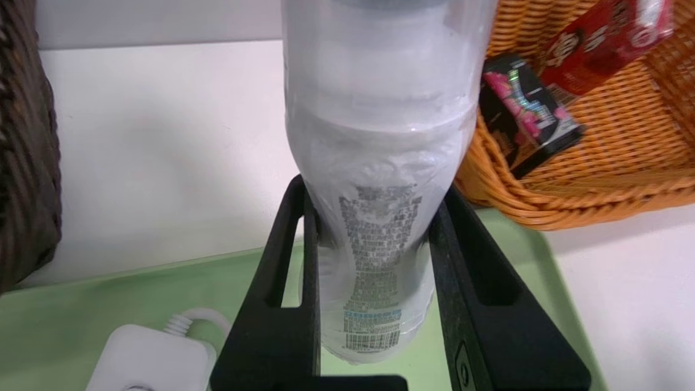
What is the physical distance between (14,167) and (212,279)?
0.120m

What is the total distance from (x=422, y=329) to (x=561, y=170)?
17.5 cm

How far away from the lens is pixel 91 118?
0.257 metres

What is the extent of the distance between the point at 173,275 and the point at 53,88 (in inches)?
6.06

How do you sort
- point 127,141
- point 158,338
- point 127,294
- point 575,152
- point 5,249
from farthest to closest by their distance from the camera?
point 575,152 > point 127,141 > point 127,294 > point 158,338 > point 5,249

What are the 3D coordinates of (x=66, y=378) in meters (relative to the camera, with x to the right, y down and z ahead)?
(-0.149, 0.097, 0.205)

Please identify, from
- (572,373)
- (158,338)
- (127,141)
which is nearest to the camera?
(572,373)

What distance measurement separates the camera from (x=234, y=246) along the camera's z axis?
0.249 meters

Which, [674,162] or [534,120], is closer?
[534,120]

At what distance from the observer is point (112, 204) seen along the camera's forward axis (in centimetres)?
24.1

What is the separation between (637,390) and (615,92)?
252mm

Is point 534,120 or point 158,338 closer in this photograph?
point 158,338

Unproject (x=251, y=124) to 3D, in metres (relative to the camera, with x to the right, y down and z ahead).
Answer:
(-0.069, -0.051, 0.282)

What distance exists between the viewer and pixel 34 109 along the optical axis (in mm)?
158

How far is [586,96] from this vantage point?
1.172 ft

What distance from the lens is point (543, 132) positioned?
0.275m

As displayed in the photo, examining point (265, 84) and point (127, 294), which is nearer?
point (127, 294)

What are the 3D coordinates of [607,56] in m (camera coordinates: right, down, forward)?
(0.184, -0.098, 0.283)

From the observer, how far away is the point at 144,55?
282mm

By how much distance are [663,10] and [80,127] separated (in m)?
0.383

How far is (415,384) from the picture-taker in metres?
0.240

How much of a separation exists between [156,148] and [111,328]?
4.48 inches

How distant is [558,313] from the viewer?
0.274 meters
